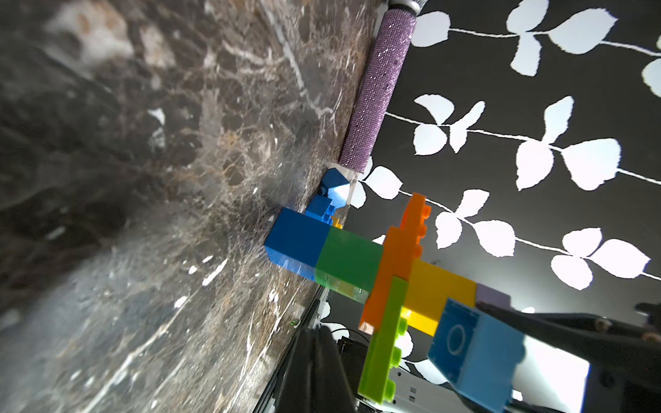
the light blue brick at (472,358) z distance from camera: 11.7 cm
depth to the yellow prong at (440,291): 16.9 cm
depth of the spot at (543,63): 59.1 cm
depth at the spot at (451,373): 12.3 cm
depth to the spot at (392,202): 73.3 cm
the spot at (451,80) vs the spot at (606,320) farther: the spot at (451,80)
